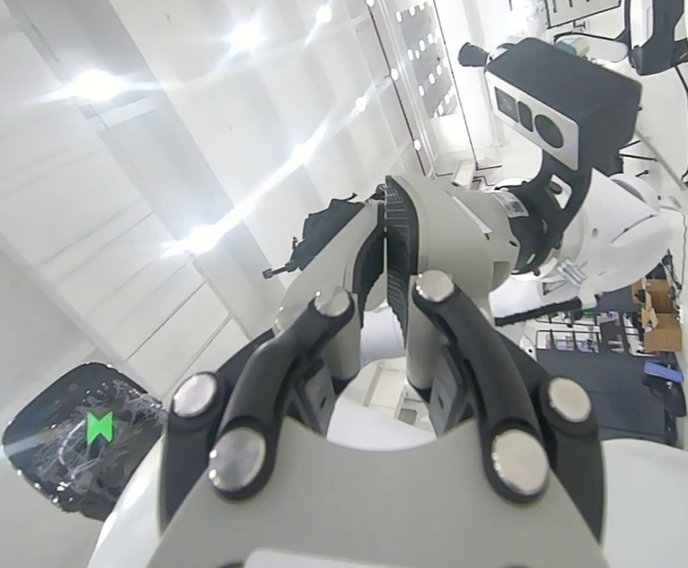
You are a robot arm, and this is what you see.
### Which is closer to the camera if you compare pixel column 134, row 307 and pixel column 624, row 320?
pixel column 624, row 320

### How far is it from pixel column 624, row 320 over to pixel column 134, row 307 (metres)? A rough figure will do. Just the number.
6.0

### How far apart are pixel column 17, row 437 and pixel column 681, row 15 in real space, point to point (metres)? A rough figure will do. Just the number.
3.2

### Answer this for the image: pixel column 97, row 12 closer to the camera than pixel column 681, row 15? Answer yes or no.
No.

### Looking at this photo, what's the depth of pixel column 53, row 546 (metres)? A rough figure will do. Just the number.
4.8

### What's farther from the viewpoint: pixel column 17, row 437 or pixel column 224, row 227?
pixel column 224, row 227

